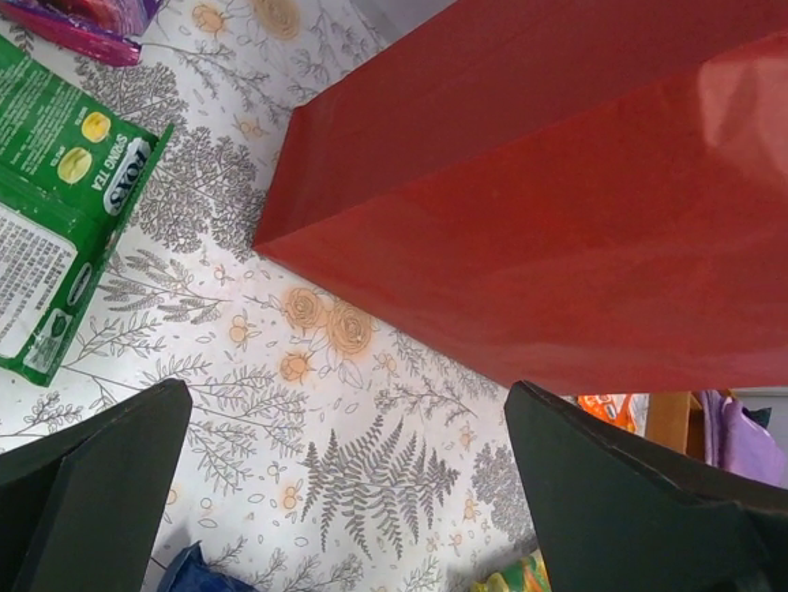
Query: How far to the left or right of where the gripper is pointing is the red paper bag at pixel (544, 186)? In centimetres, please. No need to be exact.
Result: Right by 7 cm.
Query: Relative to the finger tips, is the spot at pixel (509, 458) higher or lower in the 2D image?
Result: Lower.
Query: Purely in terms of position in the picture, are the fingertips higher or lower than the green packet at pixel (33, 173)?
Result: Lower.
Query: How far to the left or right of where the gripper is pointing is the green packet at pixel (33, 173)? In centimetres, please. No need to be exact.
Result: Left by 14 cm.
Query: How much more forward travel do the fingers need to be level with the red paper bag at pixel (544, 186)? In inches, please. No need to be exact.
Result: 3 in.
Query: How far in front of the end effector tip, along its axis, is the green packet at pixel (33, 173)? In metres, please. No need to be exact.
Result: 0.12 m.
